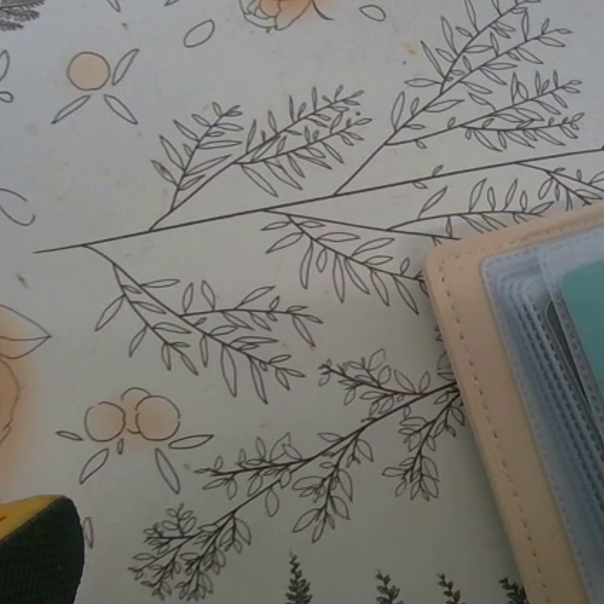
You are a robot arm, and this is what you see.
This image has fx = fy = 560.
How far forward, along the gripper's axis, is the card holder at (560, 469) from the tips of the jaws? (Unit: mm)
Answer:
20mm
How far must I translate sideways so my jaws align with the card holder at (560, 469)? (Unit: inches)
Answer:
right by 1.7in
